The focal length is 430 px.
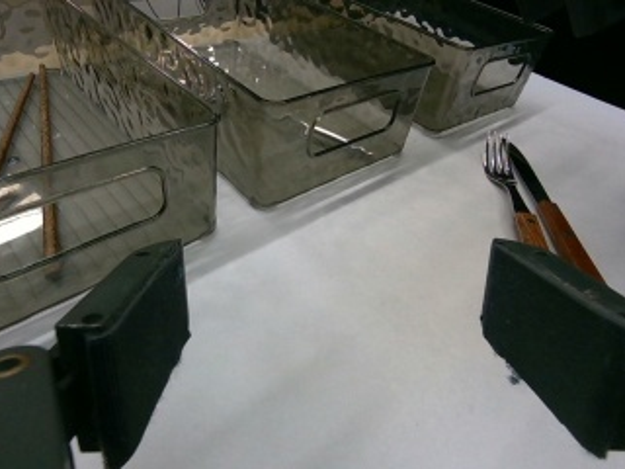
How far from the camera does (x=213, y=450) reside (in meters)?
0.166

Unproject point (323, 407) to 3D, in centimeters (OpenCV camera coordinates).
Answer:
(0.5, 7.6, 18.6)

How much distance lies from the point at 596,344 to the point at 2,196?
0.604ft

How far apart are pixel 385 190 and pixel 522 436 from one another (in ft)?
0.584

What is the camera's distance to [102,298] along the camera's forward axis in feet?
0.237

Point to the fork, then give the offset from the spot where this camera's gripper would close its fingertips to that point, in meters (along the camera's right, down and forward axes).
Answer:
(508, 184), offset (0.146, -0.046, 0.219)

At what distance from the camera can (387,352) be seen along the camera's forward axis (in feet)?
0.694

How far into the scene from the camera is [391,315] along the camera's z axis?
229mm

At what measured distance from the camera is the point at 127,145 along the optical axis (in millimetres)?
177

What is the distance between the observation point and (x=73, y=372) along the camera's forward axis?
0.065 m

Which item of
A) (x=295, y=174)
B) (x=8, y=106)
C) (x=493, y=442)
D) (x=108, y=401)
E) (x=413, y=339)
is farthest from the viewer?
(x=8, y=106)

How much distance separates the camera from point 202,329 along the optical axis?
0.676 feet

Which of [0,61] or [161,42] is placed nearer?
[161,42]

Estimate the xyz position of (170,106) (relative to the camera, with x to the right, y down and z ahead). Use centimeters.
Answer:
(-8.1, -7.4, 24.1)

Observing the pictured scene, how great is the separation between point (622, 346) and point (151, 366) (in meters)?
0.079

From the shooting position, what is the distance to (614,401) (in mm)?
68

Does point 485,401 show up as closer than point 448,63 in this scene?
Yes

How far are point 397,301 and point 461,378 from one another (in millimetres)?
51
